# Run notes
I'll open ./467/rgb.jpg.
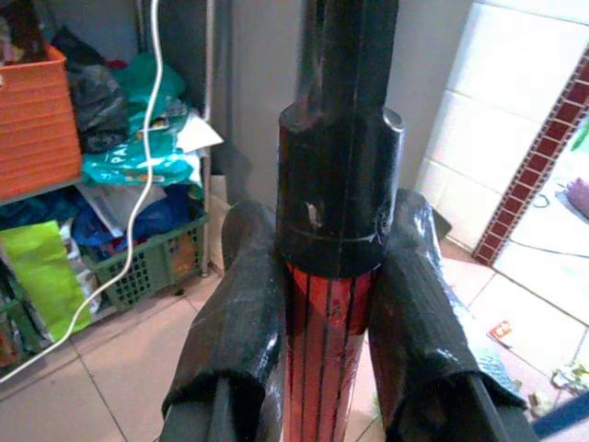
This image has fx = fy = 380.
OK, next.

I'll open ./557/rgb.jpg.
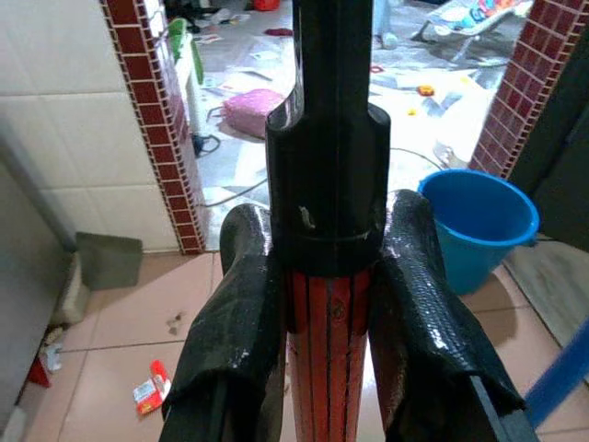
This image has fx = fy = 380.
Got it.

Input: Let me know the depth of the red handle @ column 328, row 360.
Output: 3.6in
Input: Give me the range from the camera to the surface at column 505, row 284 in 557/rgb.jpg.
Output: 39.6in
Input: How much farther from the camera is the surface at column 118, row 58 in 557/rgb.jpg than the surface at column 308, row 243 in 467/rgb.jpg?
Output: 25.3in
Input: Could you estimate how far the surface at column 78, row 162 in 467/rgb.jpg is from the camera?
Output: 26.6in
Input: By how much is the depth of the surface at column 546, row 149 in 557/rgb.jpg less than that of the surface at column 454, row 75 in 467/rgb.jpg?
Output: 6.3in
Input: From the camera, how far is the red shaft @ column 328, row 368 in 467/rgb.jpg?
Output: 3.6in
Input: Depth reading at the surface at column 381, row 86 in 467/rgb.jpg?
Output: 2.4in
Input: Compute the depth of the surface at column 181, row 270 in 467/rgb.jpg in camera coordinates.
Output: 40.2in
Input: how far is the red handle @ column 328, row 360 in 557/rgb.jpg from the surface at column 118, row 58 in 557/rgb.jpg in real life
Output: 31.1in
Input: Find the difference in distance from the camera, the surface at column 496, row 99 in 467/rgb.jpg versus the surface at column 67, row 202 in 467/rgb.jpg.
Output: 12.8in
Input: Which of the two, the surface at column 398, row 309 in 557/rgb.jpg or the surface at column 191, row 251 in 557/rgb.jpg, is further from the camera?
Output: the surface at column 191, row 251 in 557/rgb.jpg
